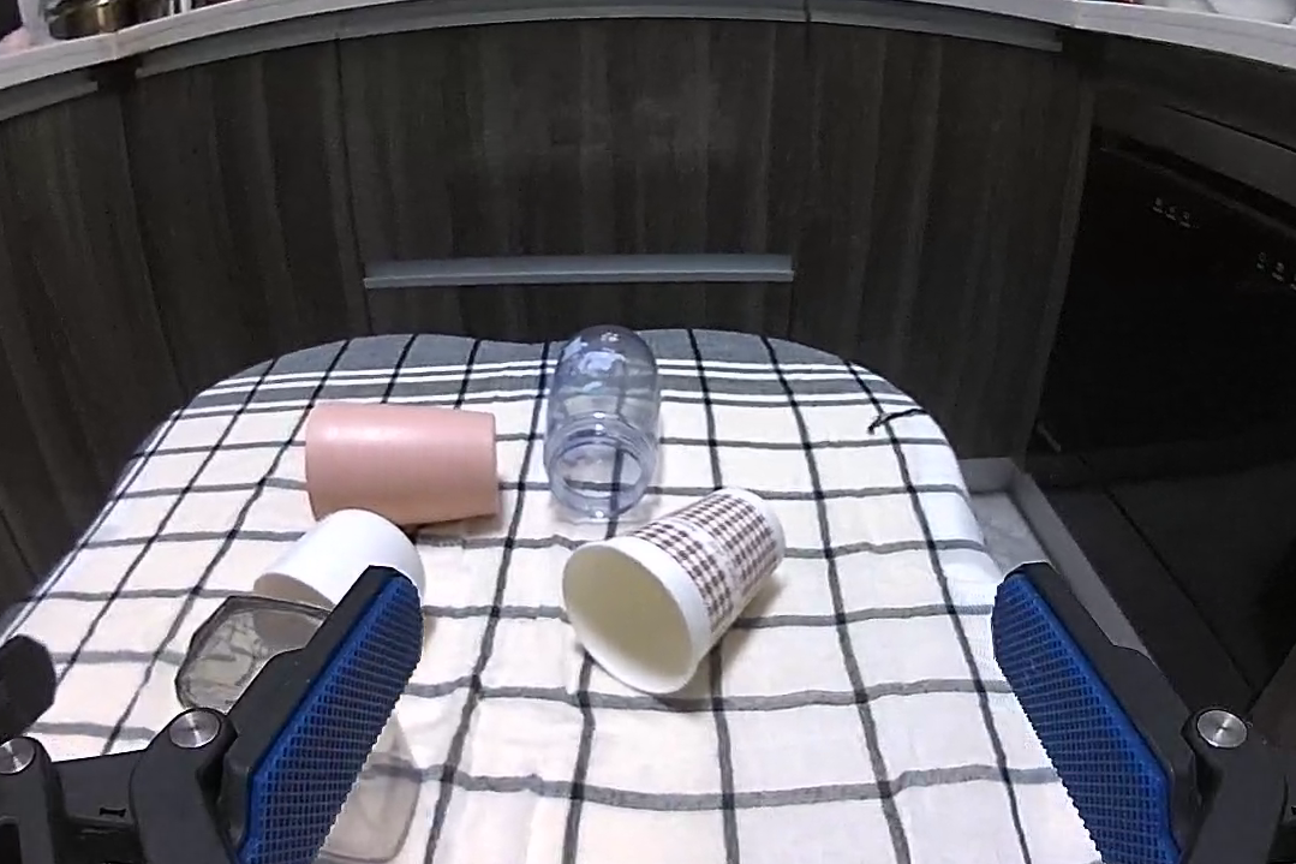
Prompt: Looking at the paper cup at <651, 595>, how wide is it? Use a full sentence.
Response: To grasp the paper cup at <651, 595>, the gripper must open about 6.0 centimeters.

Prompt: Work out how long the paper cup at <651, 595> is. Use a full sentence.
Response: The actual length of the paper cup at <651, 595> is close to 10.4 centimeters.

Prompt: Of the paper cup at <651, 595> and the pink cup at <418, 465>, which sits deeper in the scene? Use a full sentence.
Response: Checking the paper cup at <651, 595> against the pink cup at <418, 465>, the farther from the camera turns out to be the pink cup.

